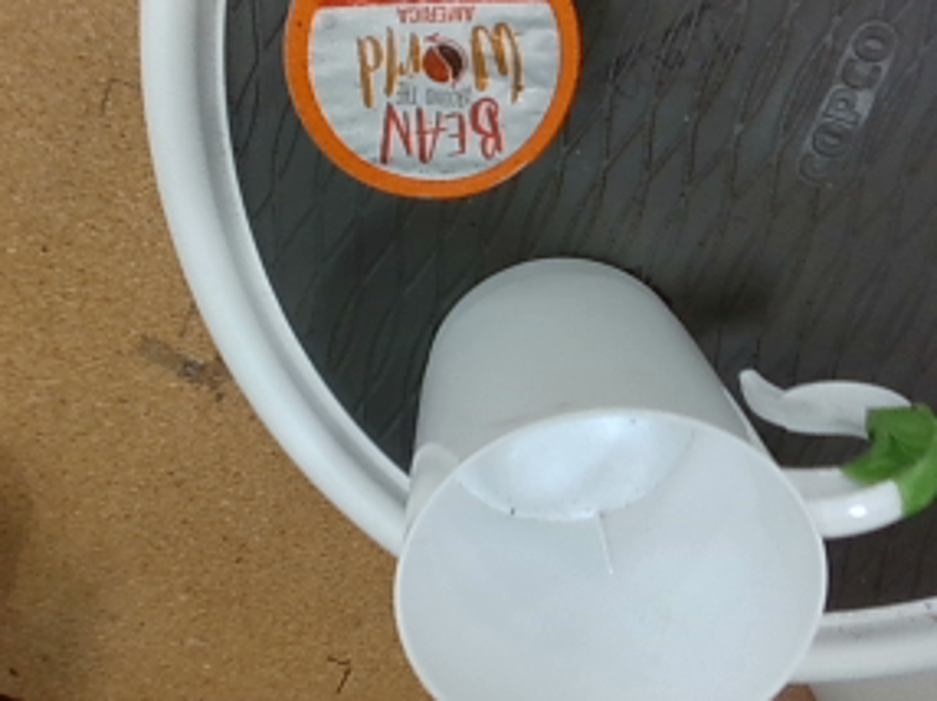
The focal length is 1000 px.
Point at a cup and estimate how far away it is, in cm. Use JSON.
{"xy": [611, 545], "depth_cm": 23.5}
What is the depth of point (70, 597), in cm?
51.0
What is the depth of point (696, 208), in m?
0.23
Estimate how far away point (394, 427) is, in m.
0.25
